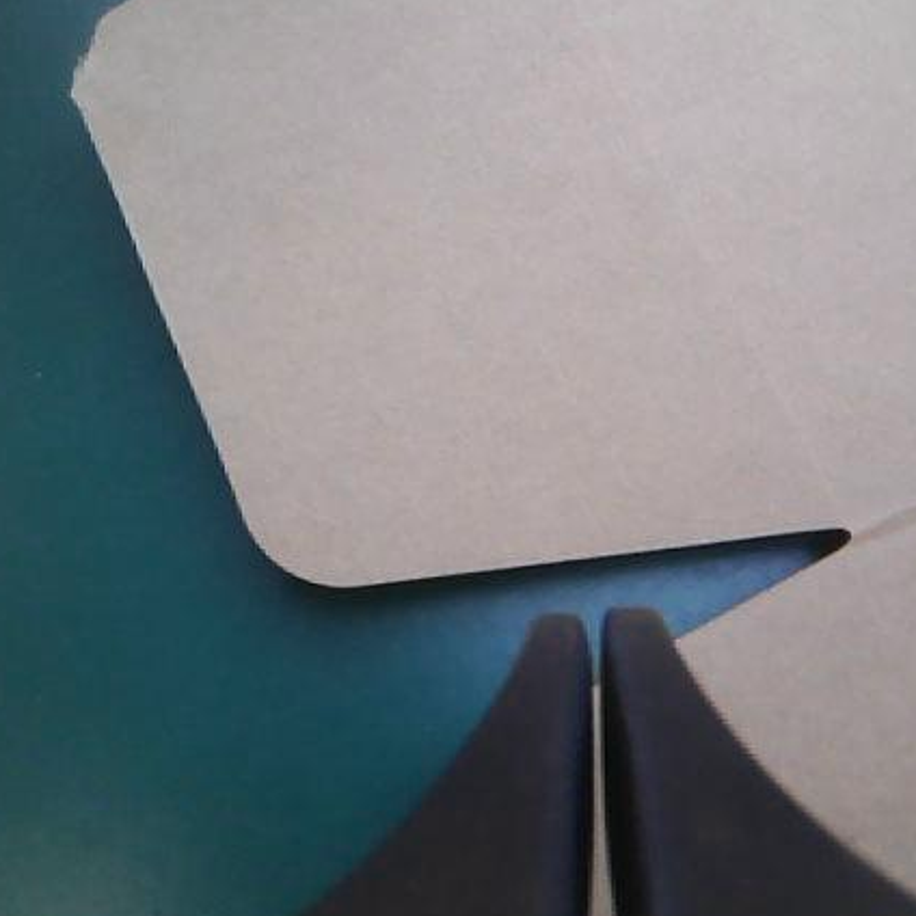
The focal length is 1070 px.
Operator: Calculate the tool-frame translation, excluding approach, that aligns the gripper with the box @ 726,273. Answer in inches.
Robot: right by 1.1 inches, then up by 0.8 inches
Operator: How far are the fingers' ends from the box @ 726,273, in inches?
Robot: ~4.8 inches
